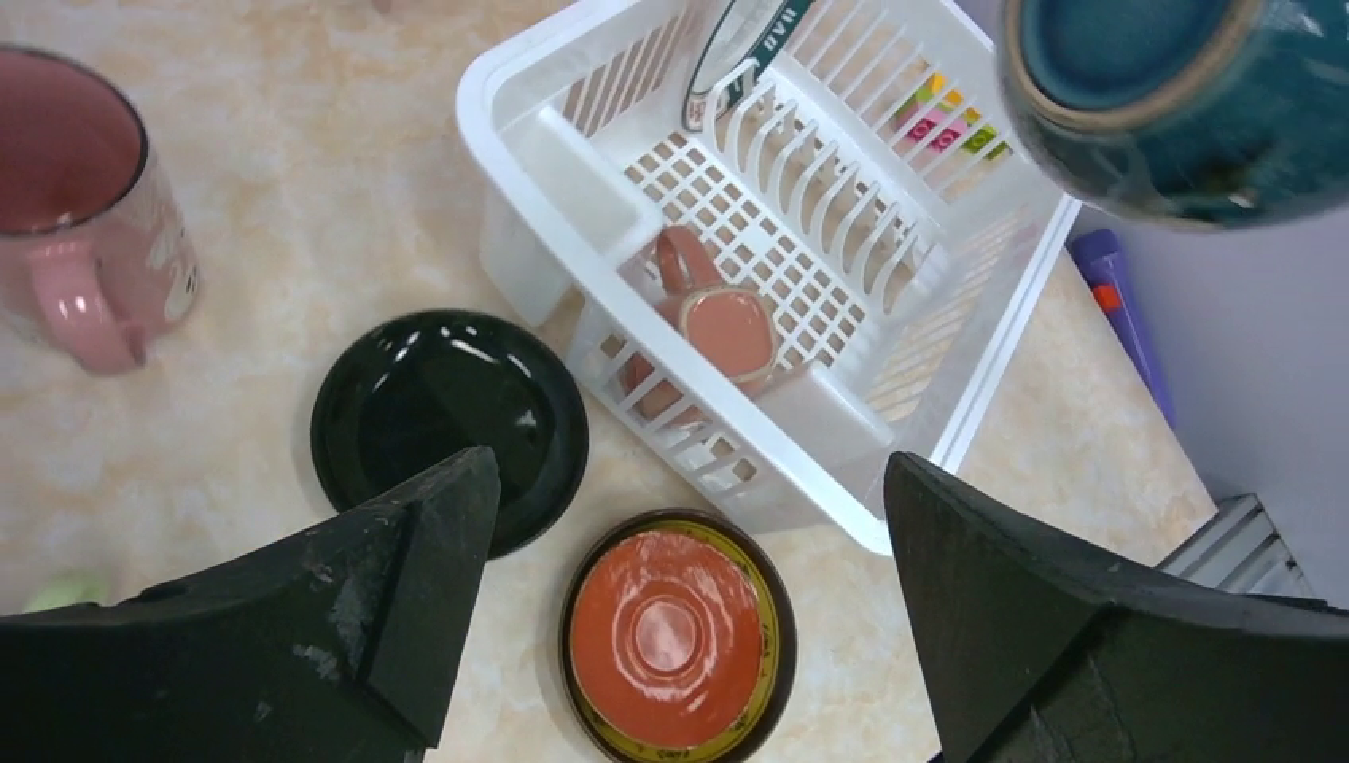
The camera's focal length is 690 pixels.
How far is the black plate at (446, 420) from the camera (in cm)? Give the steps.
True size ≈ 15.1 cm
Opposite edges: (322, 384), (586, 467)
Size in the image = √((586 - 322)² + (467 - 384)²) = 277 px
Distance = focal length · true size / size in the image = 690 · 15.1 / 277 = 37.6 cm
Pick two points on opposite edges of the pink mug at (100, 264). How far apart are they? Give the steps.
True size ≈ 12.2 cm
Opposite edges: (100, 77), (100, 372)
Size in the image = 372 - 77 = 295 px
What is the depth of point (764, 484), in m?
0.37
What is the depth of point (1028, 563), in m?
0.09
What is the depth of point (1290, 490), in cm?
69.1
